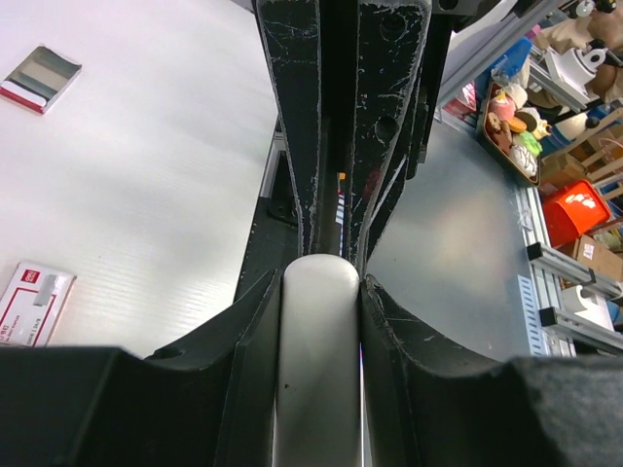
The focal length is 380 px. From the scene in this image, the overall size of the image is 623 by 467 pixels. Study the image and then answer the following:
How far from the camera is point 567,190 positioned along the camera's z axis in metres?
2.486

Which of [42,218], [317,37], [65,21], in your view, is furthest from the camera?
[65,21]

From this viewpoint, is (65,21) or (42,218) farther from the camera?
(65,21)

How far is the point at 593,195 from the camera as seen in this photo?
2.583m

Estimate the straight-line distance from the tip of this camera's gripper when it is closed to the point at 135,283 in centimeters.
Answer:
25.3

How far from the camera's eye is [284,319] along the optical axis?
13.0 cm

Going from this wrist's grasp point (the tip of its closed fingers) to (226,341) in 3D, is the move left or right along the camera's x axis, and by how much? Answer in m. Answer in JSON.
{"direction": "left", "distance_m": 0.020}

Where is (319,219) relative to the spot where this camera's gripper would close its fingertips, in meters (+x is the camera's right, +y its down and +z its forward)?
(0.000, -0.025, 0.002)

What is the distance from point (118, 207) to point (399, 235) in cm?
36.0

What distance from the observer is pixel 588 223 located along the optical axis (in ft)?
7.932

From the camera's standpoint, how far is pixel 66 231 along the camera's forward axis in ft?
1.079

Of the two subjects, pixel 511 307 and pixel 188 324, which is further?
pixel 511 307

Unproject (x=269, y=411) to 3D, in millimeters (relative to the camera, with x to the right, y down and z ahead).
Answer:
(-14, 52, 112)

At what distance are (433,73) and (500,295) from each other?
544mm

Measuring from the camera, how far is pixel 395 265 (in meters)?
0.517

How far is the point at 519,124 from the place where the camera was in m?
0.813

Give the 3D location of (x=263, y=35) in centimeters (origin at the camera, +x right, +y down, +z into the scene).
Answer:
(-1.8, -6.7, 12.7)

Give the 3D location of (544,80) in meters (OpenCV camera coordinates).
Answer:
(0.667, -0.450, 1.099)

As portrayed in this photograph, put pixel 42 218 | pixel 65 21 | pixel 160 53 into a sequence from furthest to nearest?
pixel 160 53 → pixel 65 21 → pixel 42 218

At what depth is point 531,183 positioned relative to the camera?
781mm

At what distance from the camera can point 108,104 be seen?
0.398 metres

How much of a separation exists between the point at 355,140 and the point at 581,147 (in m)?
3.569

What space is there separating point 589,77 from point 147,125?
1295mm

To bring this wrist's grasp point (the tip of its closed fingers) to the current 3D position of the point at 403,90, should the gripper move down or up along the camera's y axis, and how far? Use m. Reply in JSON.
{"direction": "up", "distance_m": 0.068}

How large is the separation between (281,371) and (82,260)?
0.916ft

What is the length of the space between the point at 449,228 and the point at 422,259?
0.328ft

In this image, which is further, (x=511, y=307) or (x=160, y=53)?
(x=511, y=307)
